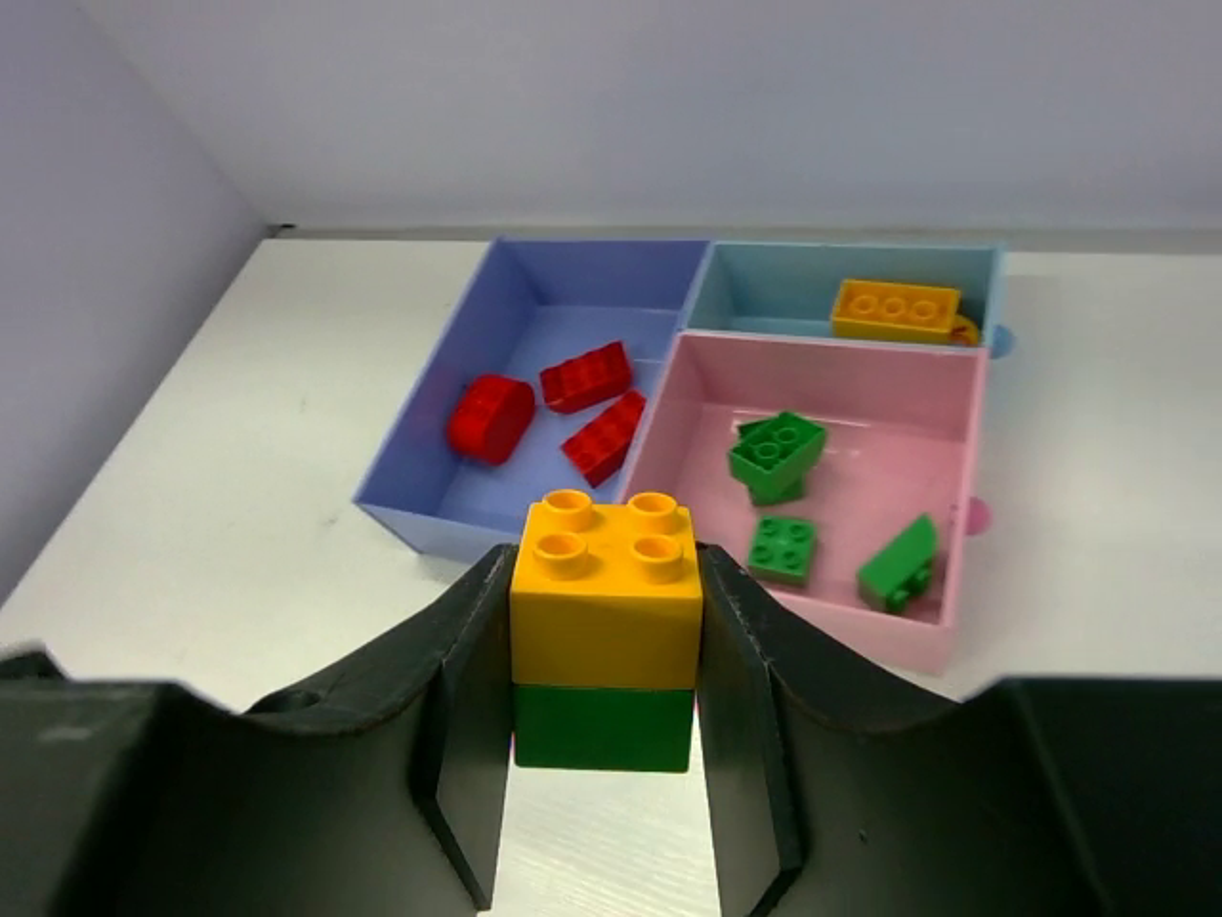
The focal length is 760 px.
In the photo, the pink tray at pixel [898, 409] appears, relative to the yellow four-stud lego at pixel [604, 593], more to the right.
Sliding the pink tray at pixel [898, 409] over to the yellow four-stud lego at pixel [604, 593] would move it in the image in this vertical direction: down.
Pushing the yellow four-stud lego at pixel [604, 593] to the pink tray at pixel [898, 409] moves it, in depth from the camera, farther
